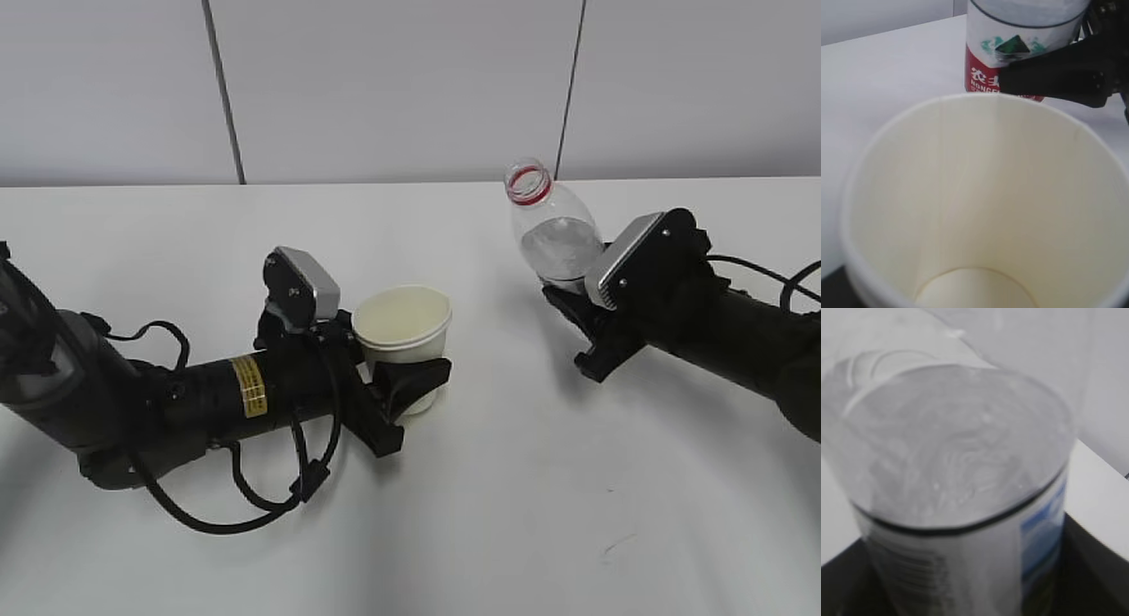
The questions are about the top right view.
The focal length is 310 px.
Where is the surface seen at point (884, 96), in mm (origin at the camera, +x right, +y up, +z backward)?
(-85, 55, -299)

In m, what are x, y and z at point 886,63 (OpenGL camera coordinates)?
(-0.104, 0.106, -0.368)

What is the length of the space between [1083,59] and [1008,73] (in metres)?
0.040

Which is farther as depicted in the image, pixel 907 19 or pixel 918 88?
pixel 907 19

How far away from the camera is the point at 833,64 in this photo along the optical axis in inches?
13.70

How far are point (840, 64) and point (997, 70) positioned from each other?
243mm

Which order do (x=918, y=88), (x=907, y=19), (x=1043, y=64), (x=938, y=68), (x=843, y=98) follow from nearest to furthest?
1. (x=1043, y=64)
2. (x=843, y=98)
3. (x=918, y=88)
4. (x=938, y=68)
5. (x=907, y=19)

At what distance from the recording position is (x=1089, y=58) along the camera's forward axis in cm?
16.8

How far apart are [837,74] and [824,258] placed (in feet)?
0.750

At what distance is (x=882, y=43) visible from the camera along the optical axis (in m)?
0.421

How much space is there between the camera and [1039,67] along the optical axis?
6.58 inches

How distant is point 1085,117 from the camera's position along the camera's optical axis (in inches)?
12.26

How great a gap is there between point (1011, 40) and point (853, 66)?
24.5 centimetres

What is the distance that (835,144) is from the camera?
0.228m

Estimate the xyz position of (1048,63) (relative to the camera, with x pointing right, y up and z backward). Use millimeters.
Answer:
(39, 49, -167)

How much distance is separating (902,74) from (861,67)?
4.5cm

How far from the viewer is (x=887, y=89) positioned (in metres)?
0.312

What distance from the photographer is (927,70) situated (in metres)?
0.363

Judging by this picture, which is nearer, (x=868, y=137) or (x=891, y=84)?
(x=868, y=137)

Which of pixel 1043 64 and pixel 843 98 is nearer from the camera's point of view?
pixel 1043 64

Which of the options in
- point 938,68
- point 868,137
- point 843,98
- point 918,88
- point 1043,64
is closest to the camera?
point 1043,64

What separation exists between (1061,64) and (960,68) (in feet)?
0.766

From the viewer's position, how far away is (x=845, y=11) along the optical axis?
414 mm
